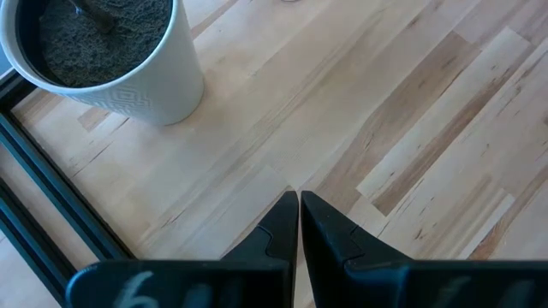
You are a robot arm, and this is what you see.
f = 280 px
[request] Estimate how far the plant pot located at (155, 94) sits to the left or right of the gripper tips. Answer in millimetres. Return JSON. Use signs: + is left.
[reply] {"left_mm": 112}
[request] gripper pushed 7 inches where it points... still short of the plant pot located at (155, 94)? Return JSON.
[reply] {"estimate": false}
